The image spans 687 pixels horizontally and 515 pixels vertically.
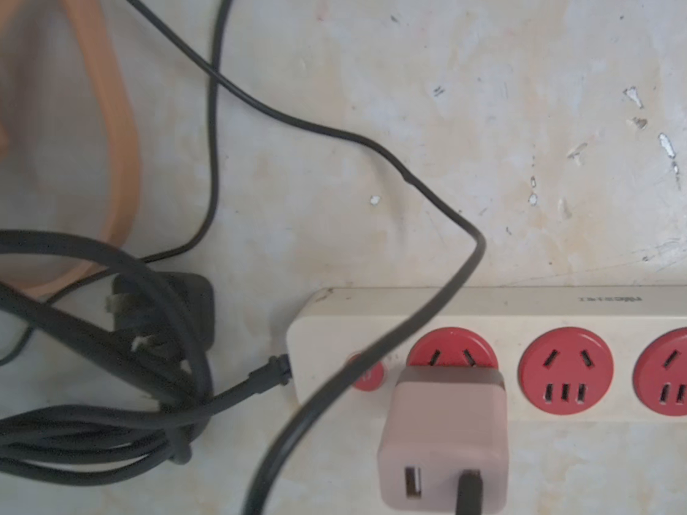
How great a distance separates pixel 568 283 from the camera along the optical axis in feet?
0.524

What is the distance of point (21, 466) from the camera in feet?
0.759

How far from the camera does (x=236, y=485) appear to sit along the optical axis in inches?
9.45

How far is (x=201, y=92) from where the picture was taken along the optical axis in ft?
0.593

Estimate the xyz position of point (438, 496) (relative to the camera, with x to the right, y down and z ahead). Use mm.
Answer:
(29, 69, 117)

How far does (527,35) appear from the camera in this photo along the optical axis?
14.2cm

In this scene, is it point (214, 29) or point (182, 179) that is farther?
point (182, 179)

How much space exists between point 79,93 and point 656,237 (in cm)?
23.1

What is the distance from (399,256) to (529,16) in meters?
0.095

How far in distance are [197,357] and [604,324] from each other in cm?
16.0

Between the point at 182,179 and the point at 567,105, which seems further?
the point at 182,179

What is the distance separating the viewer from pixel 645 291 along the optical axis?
14.6 cm

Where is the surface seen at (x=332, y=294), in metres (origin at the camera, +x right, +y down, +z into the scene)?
(-0.003, 0.016, 0.182)

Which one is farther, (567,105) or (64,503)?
(64,503)

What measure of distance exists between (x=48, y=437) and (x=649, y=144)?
29.0cm

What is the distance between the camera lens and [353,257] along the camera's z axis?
0.601ft

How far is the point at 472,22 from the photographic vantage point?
0.481ft

